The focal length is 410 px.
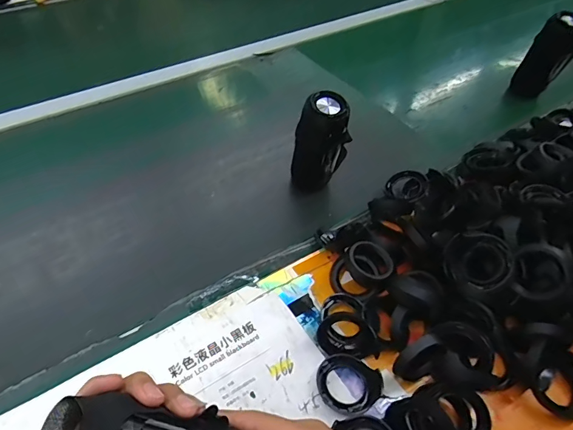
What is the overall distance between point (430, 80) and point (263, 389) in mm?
908

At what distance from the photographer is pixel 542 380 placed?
0.46 metres

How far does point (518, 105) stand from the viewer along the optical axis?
3.002 feet

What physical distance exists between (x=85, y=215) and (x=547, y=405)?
0.63m

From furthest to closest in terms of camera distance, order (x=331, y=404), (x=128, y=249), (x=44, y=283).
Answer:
(x=128, y=249) > (x=44, y=283) > (x=331, y=404)

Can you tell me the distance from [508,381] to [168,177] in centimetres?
54.0

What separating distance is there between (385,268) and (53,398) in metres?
0.40

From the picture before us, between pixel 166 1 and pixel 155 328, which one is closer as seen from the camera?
pixel 155 328

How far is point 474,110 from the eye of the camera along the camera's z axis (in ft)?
2.75

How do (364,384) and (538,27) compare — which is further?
(538,27)

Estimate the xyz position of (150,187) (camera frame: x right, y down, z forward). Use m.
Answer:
(-0.222, -0.045, 0.644)

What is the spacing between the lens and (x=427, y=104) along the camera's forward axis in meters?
0.84

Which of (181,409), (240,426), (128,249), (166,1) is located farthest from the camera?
(166,1)

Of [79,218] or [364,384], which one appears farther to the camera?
[79,218]

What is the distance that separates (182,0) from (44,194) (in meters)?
0.89

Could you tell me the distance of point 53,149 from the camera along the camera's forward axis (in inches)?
32.87

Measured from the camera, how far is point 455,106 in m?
0.83

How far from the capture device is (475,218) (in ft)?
1.76

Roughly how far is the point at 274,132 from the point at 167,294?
38.4 centimetres

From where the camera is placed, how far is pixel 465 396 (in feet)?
1.37

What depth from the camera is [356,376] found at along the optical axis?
1.492 ft

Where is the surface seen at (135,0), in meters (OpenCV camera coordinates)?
(-0.509, -0.721, 1.333)

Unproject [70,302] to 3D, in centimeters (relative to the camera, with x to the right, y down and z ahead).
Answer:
(-27.4, 11.1, 49.4)
